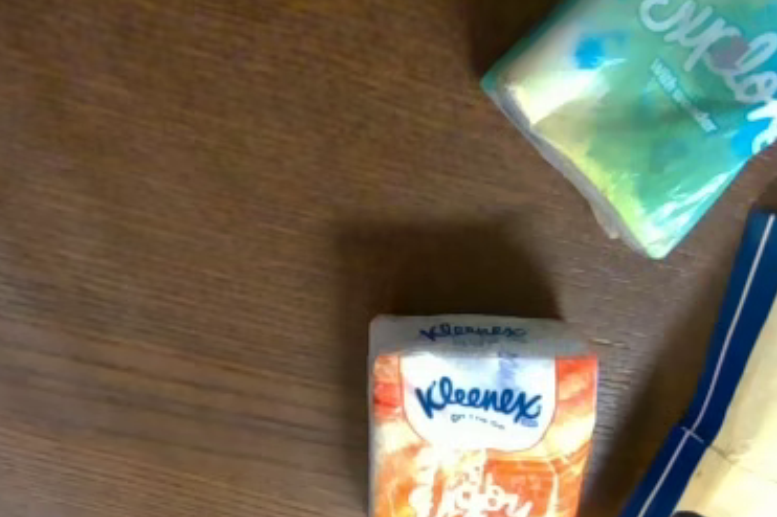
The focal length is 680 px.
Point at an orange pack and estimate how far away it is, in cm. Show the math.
Pixel: (484, 379)
Endpoints: (373, 459), (585, 459)
Size in the image = 585 - 373 = 212 px
True size ≈ 5.0 cm
Distance = focal length × true size / size in the image = 680 × 5.0 / 212 = 16.0 cm
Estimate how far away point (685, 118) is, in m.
0.132
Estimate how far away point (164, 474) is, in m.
0.202
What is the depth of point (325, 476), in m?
0.201
